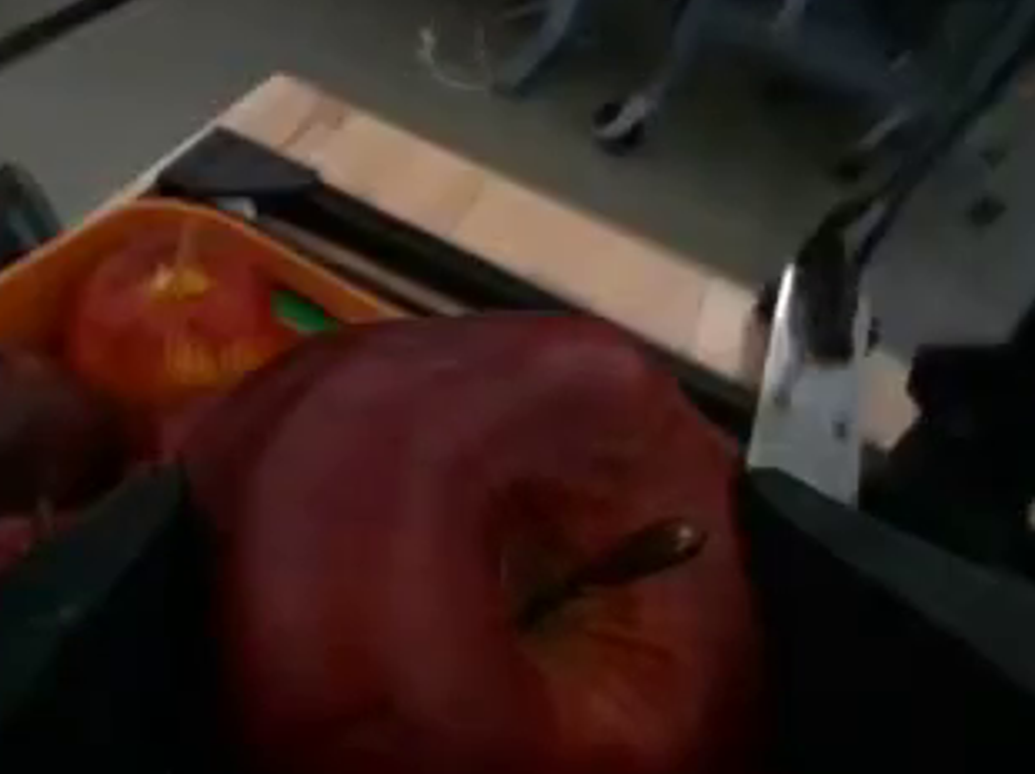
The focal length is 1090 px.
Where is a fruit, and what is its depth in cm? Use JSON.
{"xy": [479, 745], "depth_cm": 8.3}
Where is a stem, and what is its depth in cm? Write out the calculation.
Position in the image: (656, 548)
Edges: (522, 603), (698, 531)
Size in pixels = √((698 - 522)² + (603 - 531)²) = 190 px
True size ≈ 1.7 cm
Distance from the camera = focal length × true size / size in pixels = 1090 × 1.7 / 190 = 9.8 cm
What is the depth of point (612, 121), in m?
2.522
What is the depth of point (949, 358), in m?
0.441
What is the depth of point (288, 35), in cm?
250.0
